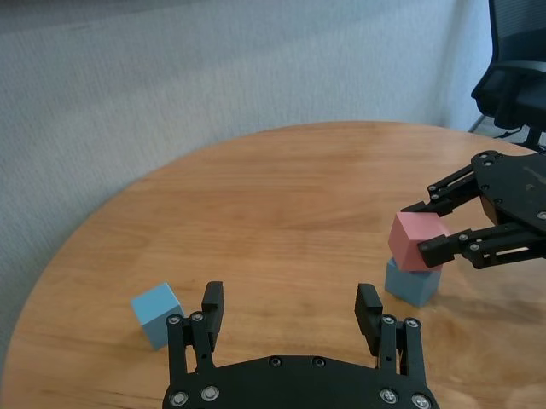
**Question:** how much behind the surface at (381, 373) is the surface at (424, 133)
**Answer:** 39.5 cm

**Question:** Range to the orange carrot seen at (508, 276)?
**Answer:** I can't see the orange carrot here.

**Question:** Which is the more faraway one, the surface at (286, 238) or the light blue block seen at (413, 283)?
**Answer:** the surface at (286, 238)

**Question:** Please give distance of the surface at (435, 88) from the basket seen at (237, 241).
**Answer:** The camera can't see the basket from here.

